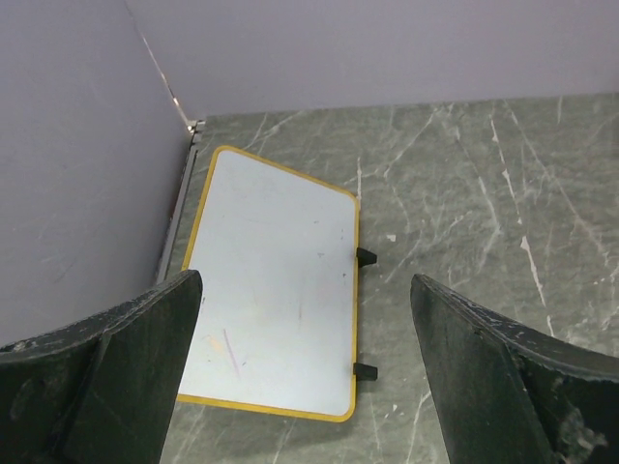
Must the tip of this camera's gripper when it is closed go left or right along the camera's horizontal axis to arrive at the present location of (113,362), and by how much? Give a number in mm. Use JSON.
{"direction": "left", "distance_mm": 45}

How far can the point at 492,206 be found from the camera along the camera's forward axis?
1.785ft

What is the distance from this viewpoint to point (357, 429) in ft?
1.377

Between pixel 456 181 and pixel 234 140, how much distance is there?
37.7 centimetres

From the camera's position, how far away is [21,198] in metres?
0.352

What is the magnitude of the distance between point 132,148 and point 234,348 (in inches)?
13.23

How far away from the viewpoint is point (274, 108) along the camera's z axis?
2.264ft

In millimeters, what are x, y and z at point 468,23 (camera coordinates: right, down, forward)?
(230, -304, 539)

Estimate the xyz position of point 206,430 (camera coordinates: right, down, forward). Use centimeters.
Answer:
(-11.8, 22.7, 43.6)

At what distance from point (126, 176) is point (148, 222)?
82 mm

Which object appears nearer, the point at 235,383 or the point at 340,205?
the point at 235,383

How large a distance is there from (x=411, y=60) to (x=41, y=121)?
509mm

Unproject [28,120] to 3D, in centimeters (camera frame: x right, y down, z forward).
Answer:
(-27.0, -11.0, 36.2)

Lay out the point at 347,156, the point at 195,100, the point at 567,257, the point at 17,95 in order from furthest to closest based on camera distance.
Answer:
the point at 195,100, the point at 347,156, the point at 567,257, the point at 17,95

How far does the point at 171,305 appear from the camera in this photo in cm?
11.9

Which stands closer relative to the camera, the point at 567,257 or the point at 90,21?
the point at 90,21

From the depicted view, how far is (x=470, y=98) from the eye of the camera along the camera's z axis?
65.1 cm

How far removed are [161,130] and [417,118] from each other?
42.9cm

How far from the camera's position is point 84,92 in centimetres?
44.0

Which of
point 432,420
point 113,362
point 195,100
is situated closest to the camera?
point 113,362

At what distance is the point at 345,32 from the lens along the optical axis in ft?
1.836

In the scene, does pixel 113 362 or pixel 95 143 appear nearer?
pixel 113 362

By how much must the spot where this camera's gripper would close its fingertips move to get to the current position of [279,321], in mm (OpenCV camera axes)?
(-33, 75, 261)

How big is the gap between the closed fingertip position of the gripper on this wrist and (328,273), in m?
0.320

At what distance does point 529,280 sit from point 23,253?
0.569 meters

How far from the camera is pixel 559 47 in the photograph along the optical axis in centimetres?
56.5

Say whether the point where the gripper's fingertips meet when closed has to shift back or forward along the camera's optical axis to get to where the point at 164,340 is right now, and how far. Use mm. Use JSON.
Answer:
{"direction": "back", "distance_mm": 36}
